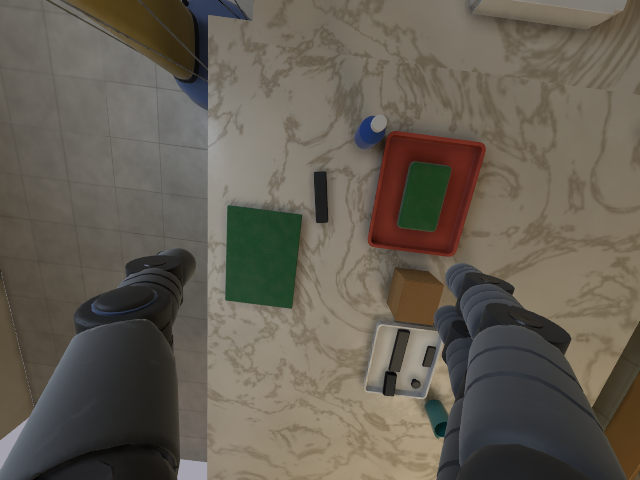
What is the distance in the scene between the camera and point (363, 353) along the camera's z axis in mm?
878

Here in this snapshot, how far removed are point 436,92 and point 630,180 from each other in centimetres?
65.9

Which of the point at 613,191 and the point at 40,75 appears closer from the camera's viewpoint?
the point at 613,191

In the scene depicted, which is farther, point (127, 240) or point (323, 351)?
point (127, 240)

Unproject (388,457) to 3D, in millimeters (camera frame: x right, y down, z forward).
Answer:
(301, 955, 1013)

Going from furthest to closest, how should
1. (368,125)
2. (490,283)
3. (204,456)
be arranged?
(204,456) > (368,125) > (490,283)

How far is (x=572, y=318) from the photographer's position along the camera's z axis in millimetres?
822

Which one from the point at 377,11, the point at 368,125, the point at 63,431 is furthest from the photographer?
the point at 377,11

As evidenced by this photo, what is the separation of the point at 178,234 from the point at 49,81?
1208 mm

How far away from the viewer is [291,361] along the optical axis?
35.23 inches

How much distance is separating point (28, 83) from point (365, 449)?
2.857m

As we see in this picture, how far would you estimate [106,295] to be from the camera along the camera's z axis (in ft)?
0.263

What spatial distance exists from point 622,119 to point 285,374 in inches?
53.28

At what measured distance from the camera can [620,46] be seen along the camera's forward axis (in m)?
0.615

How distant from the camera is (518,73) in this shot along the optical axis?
0.636m

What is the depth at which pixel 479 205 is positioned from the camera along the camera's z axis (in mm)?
728

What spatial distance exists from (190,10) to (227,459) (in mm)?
2169

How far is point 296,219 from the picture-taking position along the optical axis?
73.4 cm

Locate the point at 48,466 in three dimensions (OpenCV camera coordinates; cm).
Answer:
(-4.5, 3.7, 3.8)

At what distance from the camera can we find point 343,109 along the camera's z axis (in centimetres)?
66.8

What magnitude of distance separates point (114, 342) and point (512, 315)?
0.126 m

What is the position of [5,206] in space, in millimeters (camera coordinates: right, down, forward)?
(-2301, -245, 1686)

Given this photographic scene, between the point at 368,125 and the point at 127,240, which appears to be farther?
the point at 127,240
